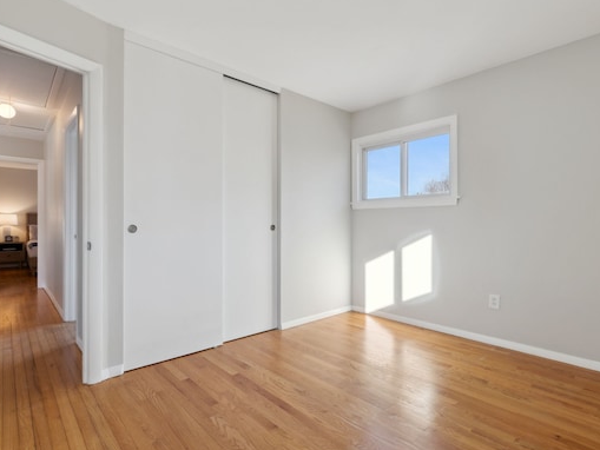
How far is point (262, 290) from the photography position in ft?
11.0

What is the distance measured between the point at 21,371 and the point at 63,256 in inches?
65.6

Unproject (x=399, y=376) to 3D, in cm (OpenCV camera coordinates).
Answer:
(71, 107, 228)

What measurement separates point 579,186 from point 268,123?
9.05 ft

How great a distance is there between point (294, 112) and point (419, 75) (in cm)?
131

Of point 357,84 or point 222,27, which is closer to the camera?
point 222,27

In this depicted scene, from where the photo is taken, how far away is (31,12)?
204 centimetres

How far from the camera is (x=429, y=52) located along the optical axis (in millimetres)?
2619

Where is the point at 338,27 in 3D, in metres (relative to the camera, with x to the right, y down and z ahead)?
(0.29, -1.42, 2.35)

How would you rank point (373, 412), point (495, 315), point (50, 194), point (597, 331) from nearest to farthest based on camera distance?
point (373, 412) → point (597, 331) → point (495, 315) → point (50, 194)

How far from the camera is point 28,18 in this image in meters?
2.03

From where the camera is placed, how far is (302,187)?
3634 millimetres

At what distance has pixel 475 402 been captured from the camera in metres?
1.91

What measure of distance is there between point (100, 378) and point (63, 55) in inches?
82.9

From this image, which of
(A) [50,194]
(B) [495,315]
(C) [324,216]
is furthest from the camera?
(A) [50,194]

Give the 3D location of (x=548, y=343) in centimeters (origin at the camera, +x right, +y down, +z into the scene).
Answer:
(200, 95, 251)

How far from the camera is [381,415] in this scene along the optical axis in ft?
5.97

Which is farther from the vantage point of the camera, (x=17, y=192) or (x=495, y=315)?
(x=17, y=192)

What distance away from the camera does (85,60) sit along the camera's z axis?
226cm

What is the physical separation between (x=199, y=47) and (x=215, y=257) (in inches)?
68.0

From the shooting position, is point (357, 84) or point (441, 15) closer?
point (441, 15)

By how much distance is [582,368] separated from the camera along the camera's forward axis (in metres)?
2.32

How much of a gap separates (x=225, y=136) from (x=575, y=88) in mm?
2884
